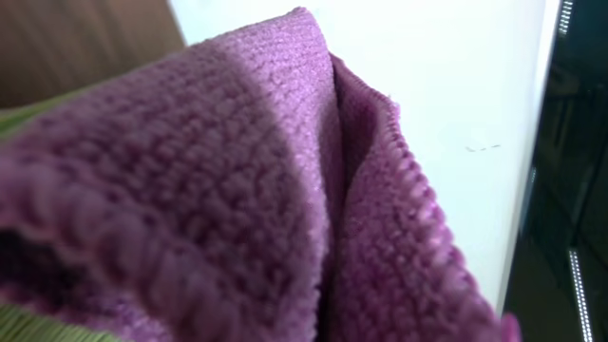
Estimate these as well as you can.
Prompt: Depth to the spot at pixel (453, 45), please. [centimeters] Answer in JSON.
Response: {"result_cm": 31.6}

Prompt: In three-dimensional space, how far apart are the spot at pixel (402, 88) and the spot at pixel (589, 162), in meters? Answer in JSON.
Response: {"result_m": 3.023}

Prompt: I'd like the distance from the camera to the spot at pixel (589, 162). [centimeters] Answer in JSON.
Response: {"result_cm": 245.5}

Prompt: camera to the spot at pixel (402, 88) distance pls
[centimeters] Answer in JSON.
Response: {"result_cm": 34.8}

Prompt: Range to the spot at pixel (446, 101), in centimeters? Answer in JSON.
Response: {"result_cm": 35.1}

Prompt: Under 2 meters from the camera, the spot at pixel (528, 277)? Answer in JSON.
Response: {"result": false}

